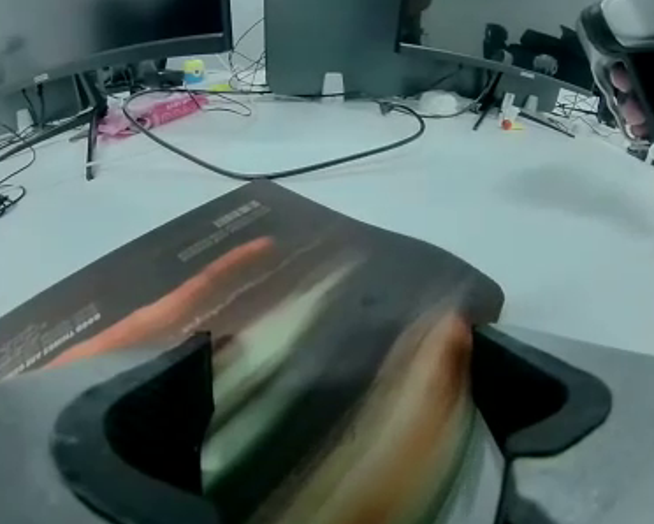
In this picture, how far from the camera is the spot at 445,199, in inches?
8.3 inches.
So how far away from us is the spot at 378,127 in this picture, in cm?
34.8 centimeters.
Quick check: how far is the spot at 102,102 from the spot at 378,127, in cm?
44.7 centimeters.
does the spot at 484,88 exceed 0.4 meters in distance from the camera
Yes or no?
Yes.
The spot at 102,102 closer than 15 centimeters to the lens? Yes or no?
No.
